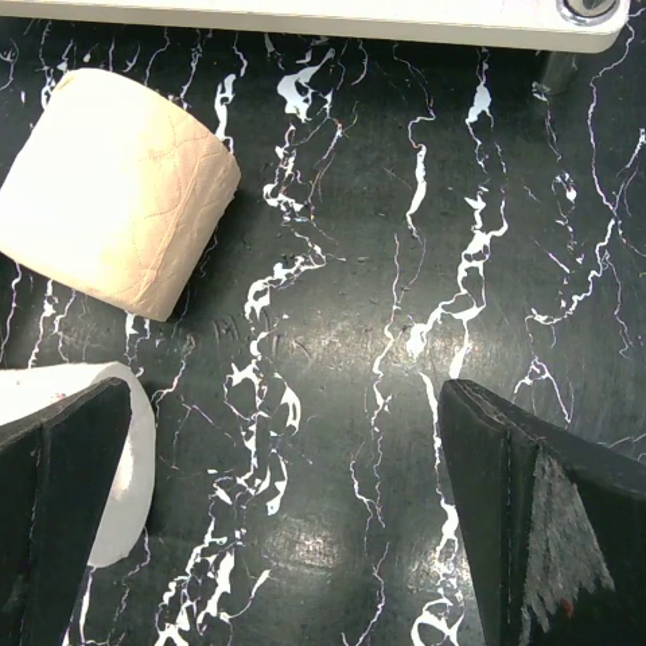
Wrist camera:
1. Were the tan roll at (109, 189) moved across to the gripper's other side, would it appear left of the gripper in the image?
no
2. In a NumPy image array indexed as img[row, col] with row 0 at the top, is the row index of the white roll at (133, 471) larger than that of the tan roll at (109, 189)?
yes
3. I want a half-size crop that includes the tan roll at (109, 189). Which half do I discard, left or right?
right
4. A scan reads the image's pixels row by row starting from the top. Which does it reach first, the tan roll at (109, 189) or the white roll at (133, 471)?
the tan roll
